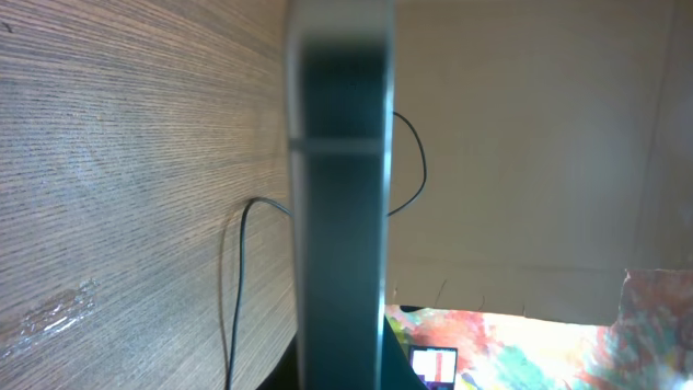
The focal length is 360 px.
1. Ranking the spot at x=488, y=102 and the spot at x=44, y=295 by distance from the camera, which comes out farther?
The spot at x=488, y=102
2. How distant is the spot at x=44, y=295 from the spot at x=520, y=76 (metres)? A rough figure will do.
0.84 m
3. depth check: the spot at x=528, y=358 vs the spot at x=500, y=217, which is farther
The spot at x=528, y=358
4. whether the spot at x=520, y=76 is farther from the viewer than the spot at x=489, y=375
Nope
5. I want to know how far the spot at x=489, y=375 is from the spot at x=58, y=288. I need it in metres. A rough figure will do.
2.70 m
